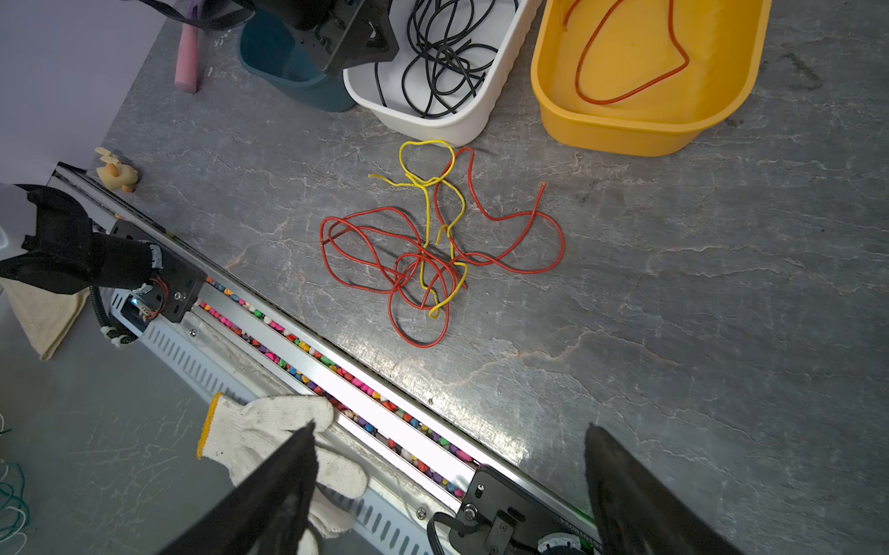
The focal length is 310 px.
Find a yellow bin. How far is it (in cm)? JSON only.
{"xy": [649, 124], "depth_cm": 24.0}
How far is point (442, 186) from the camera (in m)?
0.350
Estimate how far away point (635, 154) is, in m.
0.291
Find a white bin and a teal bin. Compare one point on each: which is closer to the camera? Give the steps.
White bin: at (464, 130), depth ≈ 31.1 cm
Teal bin: at (273, 56), depth ≈ 41.7 cm
Compare the depths: 31.1 < 41.7
Closer: white bin
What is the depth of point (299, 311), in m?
0.370
